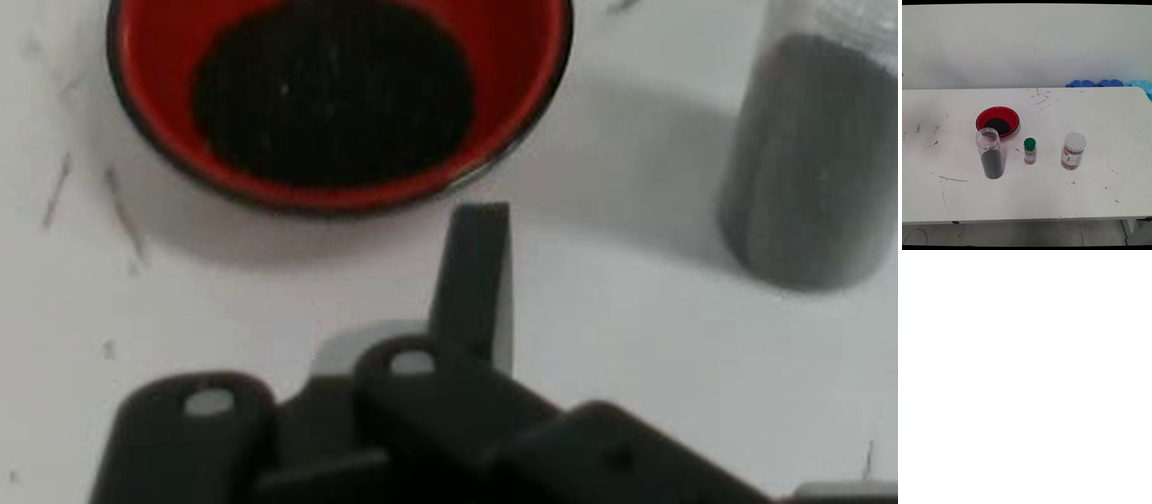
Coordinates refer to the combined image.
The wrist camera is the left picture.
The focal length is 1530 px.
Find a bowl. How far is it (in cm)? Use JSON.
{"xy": [338, 23], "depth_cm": 57.4}
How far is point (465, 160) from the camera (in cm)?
49.2
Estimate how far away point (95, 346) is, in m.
0.52
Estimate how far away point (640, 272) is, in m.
0.54
